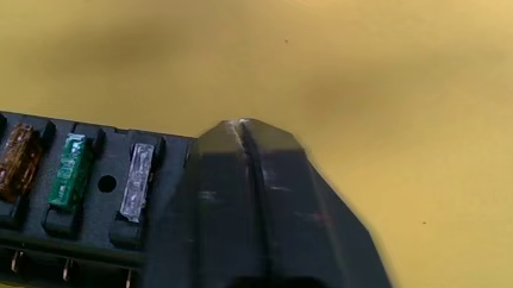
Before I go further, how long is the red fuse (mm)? 19 mm
